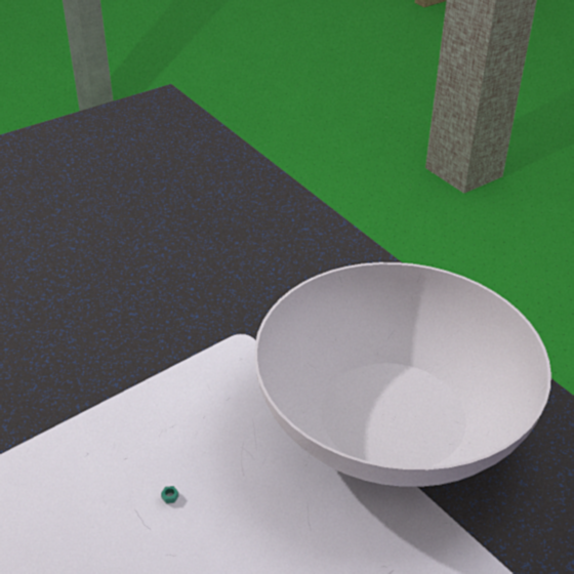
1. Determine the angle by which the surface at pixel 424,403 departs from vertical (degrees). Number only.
90
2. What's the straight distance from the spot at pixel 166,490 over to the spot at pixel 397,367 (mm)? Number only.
191
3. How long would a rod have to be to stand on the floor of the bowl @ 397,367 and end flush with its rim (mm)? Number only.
58
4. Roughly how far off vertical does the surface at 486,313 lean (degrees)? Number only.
22
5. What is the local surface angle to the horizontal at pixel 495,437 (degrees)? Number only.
43
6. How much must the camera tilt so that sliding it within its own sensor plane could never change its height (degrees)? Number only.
50
